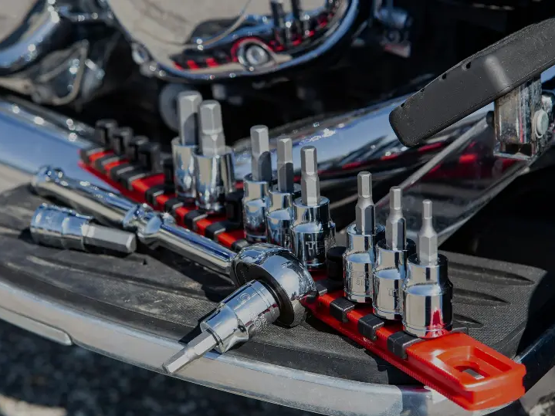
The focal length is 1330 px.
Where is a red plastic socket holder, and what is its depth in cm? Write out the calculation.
Position in the image: (420, 360)
Edges: (83, 163), (512, 400)
Span in the image = √((512 − 83)² + (400 − 163)²) = 490 px
Physical span ≈ 20.3 cm
Depth = focal length × physical span / span in the image = 1330 × 20.3 / 490 = 55.1 cm
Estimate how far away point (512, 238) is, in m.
0.674
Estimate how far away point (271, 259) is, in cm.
59.2
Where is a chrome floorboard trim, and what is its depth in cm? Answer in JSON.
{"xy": [200, 371], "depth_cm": 60.6}
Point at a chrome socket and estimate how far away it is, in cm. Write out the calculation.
Position in the image: (252, 302)
Edges: (167, 371), (299, 263)
Span in the image = √((299 − 167)² + (371 − 263)²) = 171 px
Physical span ≈ 7.5 cm
Depth = focal length × physical span / span in the image = 1330 × 7.5 / 171 = 58.3 cm
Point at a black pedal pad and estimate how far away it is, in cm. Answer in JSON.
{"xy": [484, 78], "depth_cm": 54.0}
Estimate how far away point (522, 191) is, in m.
0.690
